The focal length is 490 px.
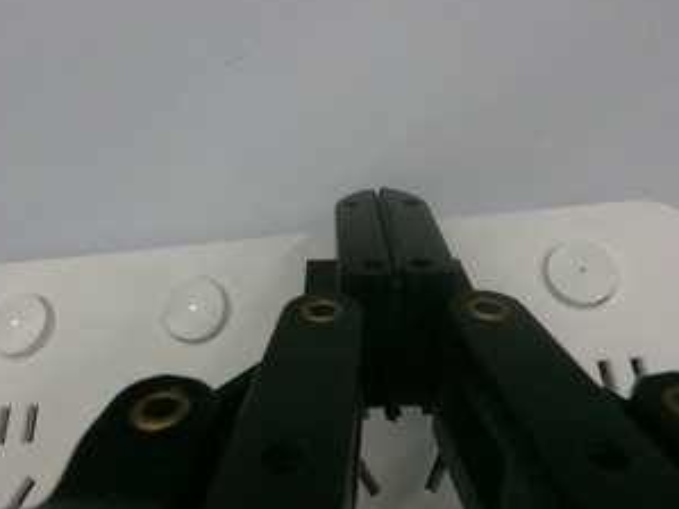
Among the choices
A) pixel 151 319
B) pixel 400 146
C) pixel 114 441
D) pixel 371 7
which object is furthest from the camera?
pixel 371 7

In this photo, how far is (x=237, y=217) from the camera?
0.518 ft

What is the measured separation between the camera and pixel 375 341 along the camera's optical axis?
0.079 metres

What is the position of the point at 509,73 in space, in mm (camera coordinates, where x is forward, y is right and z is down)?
(168, 58, -62)

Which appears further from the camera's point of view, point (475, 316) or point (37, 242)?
point (37, 242)

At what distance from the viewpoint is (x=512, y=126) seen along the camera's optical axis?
15.9 centimetres

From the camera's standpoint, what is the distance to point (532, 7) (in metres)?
0.178

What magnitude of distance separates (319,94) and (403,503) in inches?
5.20

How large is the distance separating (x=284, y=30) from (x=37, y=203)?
0.108 metres

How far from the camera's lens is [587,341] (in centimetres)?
10.2

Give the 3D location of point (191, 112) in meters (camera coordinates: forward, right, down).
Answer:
(0.176, -0.053, -0.051)

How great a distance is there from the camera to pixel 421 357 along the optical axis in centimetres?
7.9

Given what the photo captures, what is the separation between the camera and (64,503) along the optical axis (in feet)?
0.148

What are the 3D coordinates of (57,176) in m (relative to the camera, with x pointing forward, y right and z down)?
(0.173, -0.099, -0.027)

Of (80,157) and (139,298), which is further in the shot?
(80,157)

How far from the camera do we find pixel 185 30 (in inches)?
7.60

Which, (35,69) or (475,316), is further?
(35,69)

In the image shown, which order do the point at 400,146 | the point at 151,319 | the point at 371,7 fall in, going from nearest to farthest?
1. the point at 151,319
2. the point at 400,146
3. the point at 371,7

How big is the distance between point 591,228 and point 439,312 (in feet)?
0.187

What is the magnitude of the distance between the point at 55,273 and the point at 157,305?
2.9cm

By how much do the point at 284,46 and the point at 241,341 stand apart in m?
0.122

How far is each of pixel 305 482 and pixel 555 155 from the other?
0.139 metres

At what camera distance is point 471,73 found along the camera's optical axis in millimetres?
169
